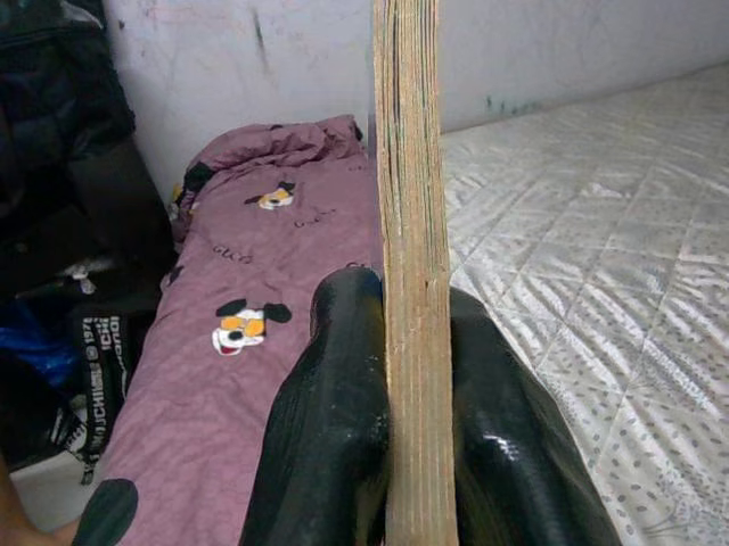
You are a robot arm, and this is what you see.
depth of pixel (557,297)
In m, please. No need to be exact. 0.65 m
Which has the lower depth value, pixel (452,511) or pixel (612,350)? Pixel (452,511)
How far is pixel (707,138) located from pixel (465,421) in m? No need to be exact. 1.19 m
